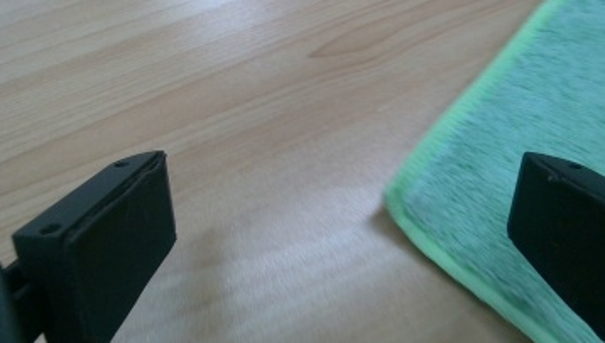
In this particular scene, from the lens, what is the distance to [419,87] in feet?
0.48

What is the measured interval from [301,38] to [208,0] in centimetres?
4.8

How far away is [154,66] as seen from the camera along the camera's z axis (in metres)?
0.15

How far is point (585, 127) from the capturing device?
13.6 centimetres

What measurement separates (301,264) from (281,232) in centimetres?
1.2

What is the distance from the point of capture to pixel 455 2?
16.7cm

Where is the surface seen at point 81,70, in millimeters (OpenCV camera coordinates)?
(-88, -40, 149)

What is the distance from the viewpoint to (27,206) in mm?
123

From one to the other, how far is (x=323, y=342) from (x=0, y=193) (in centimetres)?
11.6

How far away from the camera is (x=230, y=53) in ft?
0.50

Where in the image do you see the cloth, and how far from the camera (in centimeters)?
(602, 97), 14.3 centimeters

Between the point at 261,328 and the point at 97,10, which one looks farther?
the point at 97,10

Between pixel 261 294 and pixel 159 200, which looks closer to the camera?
pixel 159 200

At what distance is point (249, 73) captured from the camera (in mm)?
148

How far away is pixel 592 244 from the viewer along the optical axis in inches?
2.61

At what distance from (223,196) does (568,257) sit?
97 millimetres

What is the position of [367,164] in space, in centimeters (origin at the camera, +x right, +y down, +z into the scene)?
(2.3, -0.2, 13.0)
